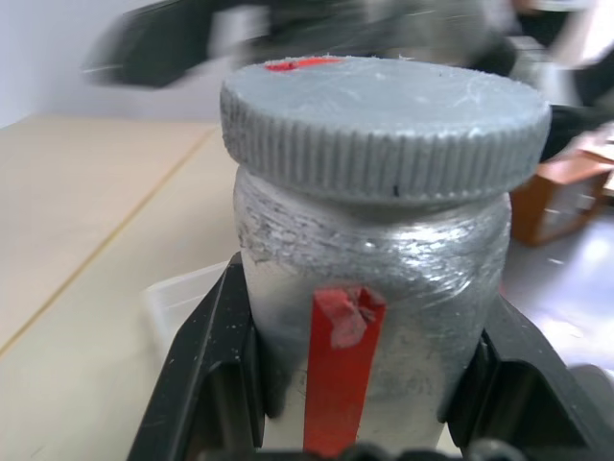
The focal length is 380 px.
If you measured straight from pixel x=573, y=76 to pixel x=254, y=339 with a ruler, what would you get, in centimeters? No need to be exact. 35 cm.
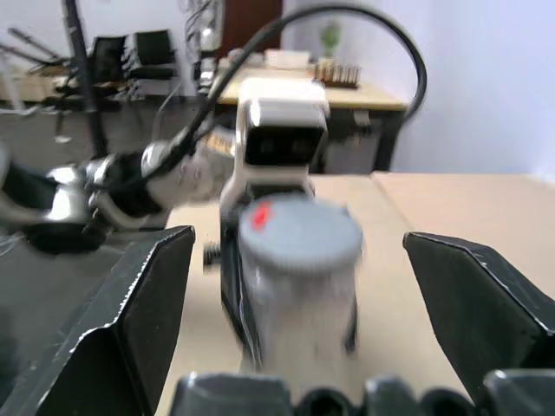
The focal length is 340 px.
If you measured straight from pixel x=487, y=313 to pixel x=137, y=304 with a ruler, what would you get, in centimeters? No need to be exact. 7 cm.
